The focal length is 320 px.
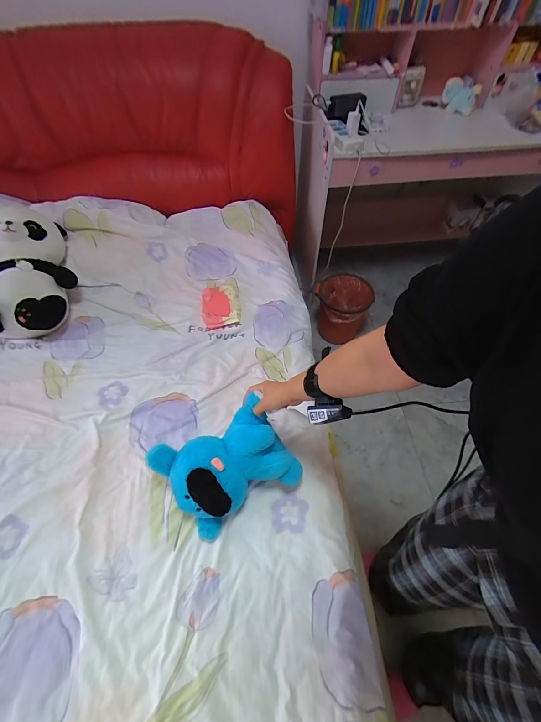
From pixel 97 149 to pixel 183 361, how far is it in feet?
3.31

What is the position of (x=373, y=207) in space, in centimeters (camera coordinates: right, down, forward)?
(48.2, -71.6, 151.6)

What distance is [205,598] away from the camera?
62.6 centimetres

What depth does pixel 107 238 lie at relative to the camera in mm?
1146

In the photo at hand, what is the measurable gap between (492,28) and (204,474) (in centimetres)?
170.6

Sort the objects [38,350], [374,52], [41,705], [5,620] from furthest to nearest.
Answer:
[374,52] → [38,350] → [5,620] → [41,705]

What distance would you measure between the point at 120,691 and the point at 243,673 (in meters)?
0.21

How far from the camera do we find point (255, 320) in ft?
3.40

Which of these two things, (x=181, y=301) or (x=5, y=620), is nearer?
(x=5, y=620)

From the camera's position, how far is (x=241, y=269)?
45.58 inches

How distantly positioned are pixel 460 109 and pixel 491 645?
1.67 metres

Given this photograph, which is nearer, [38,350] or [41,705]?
[41,705]

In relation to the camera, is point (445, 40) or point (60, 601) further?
point (445, 40)

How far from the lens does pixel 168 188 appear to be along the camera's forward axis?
1.30m

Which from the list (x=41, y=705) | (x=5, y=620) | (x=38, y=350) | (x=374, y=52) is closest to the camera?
(x=41, y=705)

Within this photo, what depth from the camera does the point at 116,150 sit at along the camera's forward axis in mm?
1316

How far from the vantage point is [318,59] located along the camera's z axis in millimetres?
1359

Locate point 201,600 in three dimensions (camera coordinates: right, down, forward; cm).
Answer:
(-13.3, 46.0, 62.4)

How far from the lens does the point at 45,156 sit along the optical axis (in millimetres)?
1160

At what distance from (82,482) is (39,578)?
0.19 m

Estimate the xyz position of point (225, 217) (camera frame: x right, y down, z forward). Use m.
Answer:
(-0.176, -0.556, 1.262)

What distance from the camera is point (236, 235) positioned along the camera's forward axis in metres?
1.24

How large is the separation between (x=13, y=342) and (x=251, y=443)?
81.6 cm
